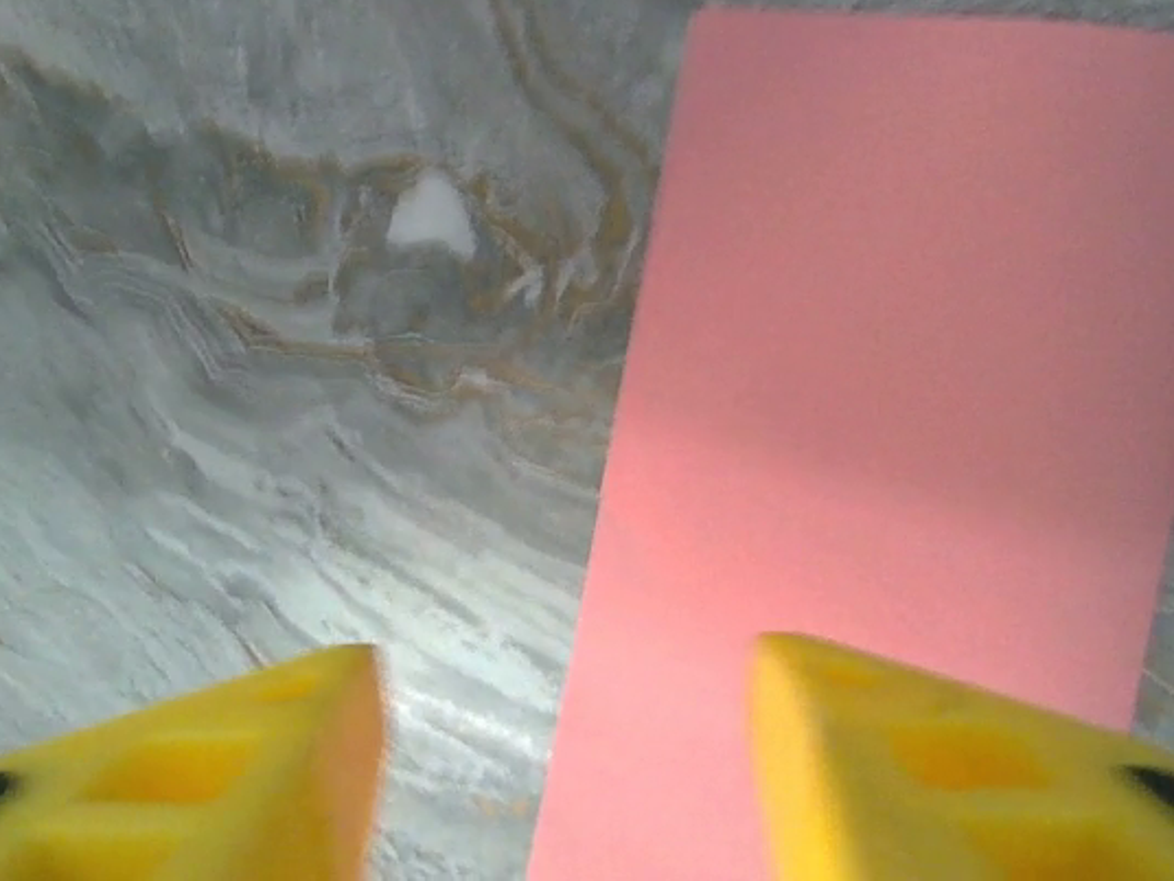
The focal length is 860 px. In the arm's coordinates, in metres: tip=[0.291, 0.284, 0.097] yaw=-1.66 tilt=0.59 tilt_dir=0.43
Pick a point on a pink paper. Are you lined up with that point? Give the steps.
Pink paper: at (934, 272)
Where the gripper would land: (697, 556)
Offset right in the picture ≈ 0.046 m
Offset up in the picture ≈ 0.053 m
Picture right, in the arm's axes = (cos(yaw), sin(yaw)) = (cos(-1.66), sin(-1.66)) = (-0.089, -0.996)
Picture up, in the arm's axes = (-sin(yaw), cos(yaw)) = (0.996, -0.089)
Move = offset right * picture right + offset up * picture up = 0.046 * (-0.089, -0.996) + 0.053 * (0.996, -0.089) = (0.049, -0.051) m
New position = tip + move = (0.291, 0.284) + (0.049, -0.051) = (0.340, 0.233) m
Length of the move = sqrt(0.049^2 + (-0.051)^2) = 0.071 m
Lined up (within 0.02 m)? 0.071 >= 0.02, so no
